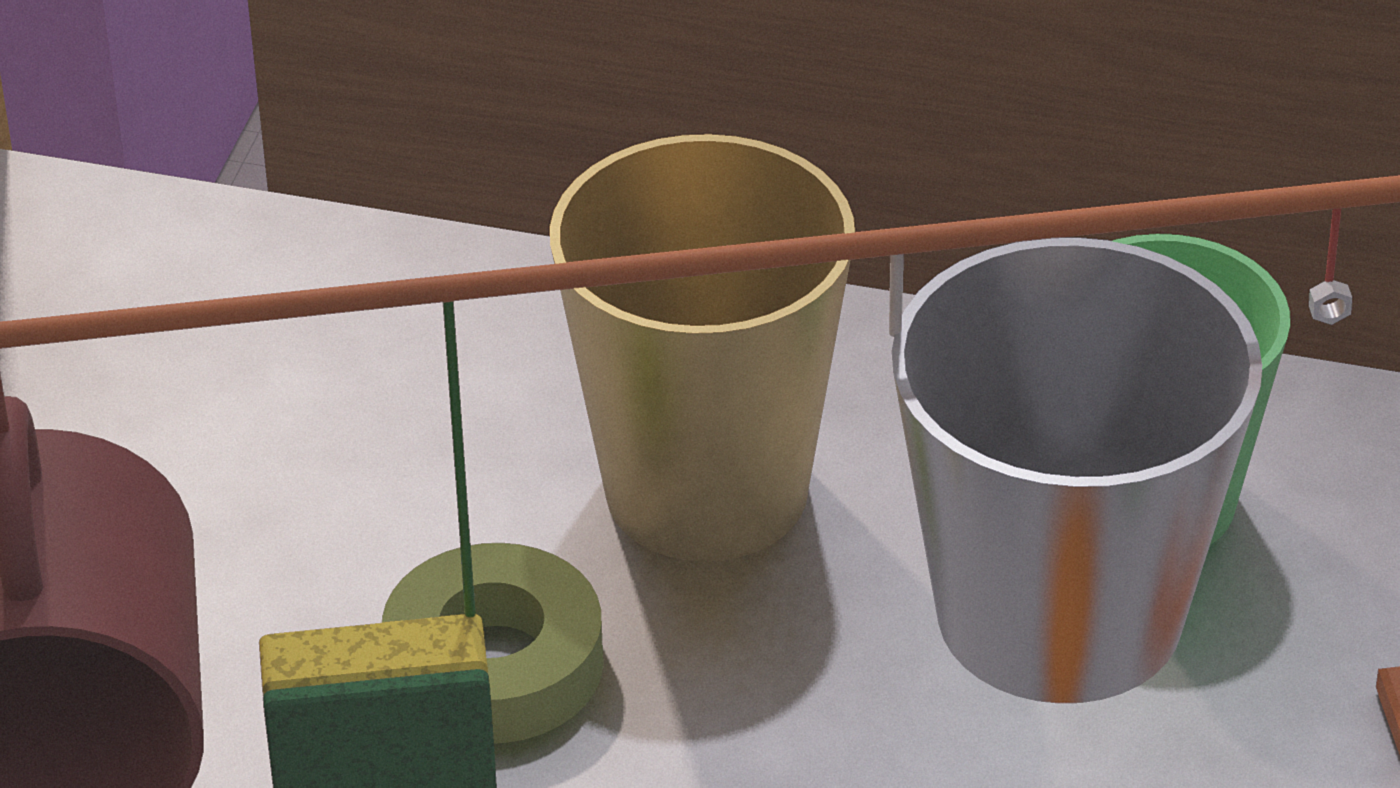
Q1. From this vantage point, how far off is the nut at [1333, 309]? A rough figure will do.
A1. It's roughly 109 centimeters from the lens.

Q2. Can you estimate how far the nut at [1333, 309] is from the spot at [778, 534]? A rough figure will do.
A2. 31 centimeters

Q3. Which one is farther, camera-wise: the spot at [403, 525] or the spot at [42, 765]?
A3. The spot at [403, 525] is further away.

